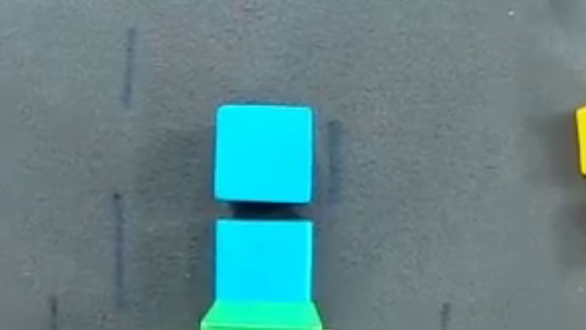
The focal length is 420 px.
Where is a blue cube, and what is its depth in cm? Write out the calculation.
Position in the image: (265, 146)
Edges: (217, 154), (312, 154)
Size in the image = 312 - 217 = 95 px
True size ~ 3.0 cm
Distance = focal length * true size / size in the image = 420 * 3.0 / 95 = 13.3 cm
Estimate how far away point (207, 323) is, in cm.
10.1
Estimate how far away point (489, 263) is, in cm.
15.0
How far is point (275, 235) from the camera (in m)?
0.13
